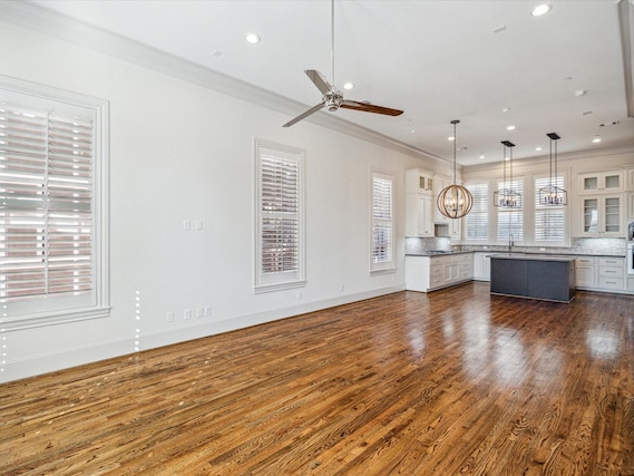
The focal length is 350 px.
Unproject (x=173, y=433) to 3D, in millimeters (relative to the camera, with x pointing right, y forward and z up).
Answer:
(-982, 2383, -1331)

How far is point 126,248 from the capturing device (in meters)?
3.87

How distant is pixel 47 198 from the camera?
3.36 metres

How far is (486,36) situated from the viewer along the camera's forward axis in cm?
379

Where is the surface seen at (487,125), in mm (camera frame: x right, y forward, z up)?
(3270, 6860, 2162)

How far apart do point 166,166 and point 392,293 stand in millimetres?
5548

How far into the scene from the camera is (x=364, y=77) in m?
4.76

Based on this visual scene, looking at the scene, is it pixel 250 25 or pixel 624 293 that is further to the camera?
pixel 624 293

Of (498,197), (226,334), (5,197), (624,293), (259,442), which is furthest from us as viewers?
(498,197)

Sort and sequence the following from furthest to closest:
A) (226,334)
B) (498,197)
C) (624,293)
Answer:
(498,197)
(624,293)
(226,334)

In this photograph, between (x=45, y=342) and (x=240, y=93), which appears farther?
(x=240, y=93)

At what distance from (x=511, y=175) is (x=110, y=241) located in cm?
1012

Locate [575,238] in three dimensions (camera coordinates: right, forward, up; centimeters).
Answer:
(652, 907, 0)

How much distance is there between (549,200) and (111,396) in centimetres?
844

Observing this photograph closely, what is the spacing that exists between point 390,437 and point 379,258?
5431 mm

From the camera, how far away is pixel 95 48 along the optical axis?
3.64 m

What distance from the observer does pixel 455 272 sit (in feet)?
30.6

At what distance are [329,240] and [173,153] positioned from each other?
3.09 metres

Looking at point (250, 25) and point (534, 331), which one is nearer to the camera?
point (250, 25)

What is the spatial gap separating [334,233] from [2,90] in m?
4.79

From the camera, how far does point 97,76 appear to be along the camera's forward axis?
368 centimetres

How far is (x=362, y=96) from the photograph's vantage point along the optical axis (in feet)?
17.6

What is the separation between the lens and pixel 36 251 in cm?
330
